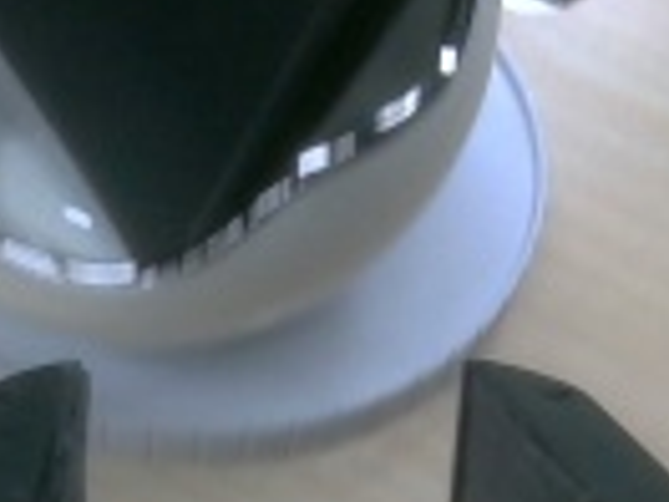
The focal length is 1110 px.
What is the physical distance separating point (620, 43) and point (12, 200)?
0.18 m

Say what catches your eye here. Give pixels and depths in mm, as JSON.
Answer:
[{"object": "round bowl", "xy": [215, 286], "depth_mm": 186}]

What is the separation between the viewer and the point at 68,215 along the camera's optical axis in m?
0.26

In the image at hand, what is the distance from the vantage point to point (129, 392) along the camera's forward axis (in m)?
0.23

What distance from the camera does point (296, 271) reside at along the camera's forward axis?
190 millimetres

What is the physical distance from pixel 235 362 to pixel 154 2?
8.1 cm

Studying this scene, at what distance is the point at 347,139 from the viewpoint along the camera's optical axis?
7.06 inches

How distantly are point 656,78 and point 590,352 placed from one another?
9.2 cm

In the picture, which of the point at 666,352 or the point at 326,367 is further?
the point at 666,352

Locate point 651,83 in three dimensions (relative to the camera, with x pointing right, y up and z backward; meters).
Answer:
(0.084, 0.044, -0.322)

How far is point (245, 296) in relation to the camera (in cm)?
19.0

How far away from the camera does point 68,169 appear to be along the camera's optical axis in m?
0.26

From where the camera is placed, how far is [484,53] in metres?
0.19

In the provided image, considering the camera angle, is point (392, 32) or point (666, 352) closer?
point (392, 32)

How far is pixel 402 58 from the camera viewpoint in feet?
0.61

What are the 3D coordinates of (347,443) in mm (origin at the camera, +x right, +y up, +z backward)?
(2, -43, -245)

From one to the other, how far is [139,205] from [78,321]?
0.097 ft
